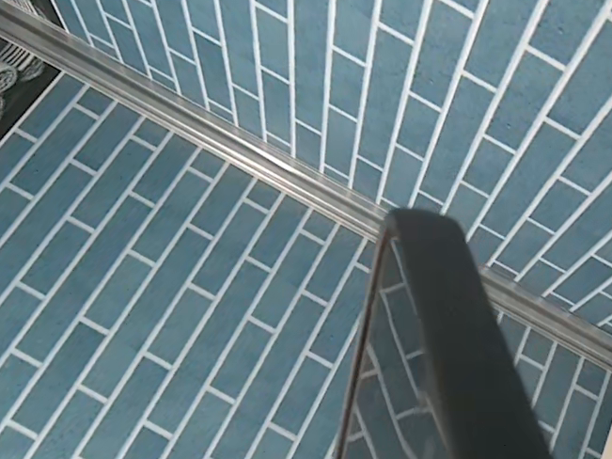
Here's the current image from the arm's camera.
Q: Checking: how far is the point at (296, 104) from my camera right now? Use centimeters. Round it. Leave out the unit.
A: 74
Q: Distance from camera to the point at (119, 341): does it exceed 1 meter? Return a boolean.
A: false
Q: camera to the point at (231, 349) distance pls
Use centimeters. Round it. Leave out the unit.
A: 78
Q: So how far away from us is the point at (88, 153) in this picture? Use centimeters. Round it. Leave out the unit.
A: 88
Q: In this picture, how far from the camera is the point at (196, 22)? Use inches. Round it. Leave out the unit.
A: 28
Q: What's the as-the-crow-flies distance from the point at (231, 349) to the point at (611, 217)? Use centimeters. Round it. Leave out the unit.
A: 46
